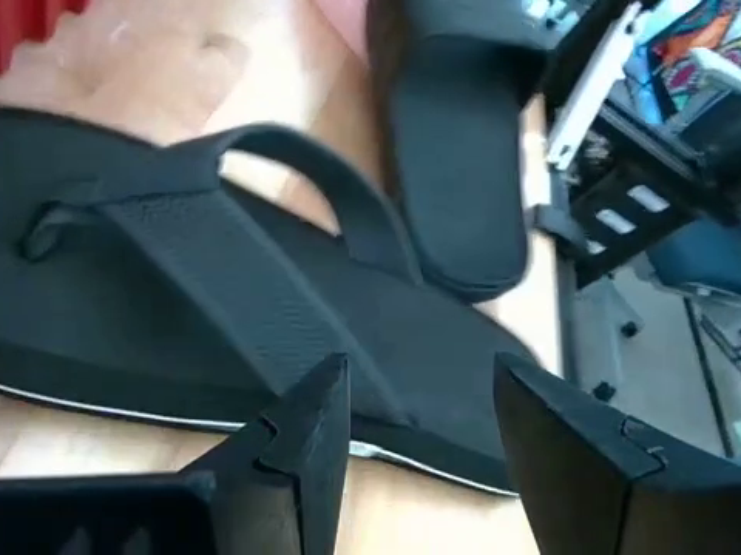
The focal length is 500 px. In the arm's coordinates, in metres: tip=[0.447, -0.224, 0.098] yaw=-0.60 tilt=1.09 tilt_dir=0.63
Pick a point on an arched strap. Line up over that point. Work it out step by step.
Arched strap: pixel (186, 224)
Spot straight below the gripper: (270, 469)
Gap right in the picture ≈ -0.051 m
Gap up in the picture ≈ 0.056 m
Picture right, in the arm's axes = (cos(yaw), sin(yaw)) = (cos(-0.60), sin(-0.60)) = (0.825, -0.565)
Picture up, in the arm's axes = (-sin(yaw), cos(yaw)) = (0.565, 0.825)
Move = gap right * picture right + gap up * picture up = -0.051 * (0.825, -0.565) + 0.056 * (0.565, 0.825) = (-0.010, 0.075) m
Target = tip + move = (0.447, -0.224) + (-0.010, 0.075) = (0.437, -0.149) m
Distance to move = sqrt((-0.010)^2 + 0.075^2) = 0.076 m
Lined up to begin with (within 0.02 m)? 0.076 >= 0.02, so no
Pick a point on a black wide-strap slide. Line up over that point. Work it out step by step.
Black wide-strap slide: pixel (104, 285)
Spot straight below the gripper: (270, 469)
Gap right in the picture ≈ -0.067 m
Gap up in the picture ≈ 0.047 m
Picture right, in the arm's axes = (cos(yaw), sin(yaw)) = (cos(-0.60), sin(-0.60)) = (0.825, -0.565)
Picture up, in the arm's axes = (-sin(yaw), cos(yaw)) = (0.565, 0.825)
Move = gap right * picture right + gap up * picture up = -0.067 * (0.825, -0.565) + 0.047 * (0.565, 0.825) = (-0.029, 0.077) m
Target = tip + move = (0.447, -0.224) + (-0.029, 0.077) = (0.418, -0.147) m
Distance to move = sqrt((-0.029)^2 + 0.077^2) = 0.082 m
Lined up to begin with (within 0.02 m)? 0.082 >= 0.02, so no
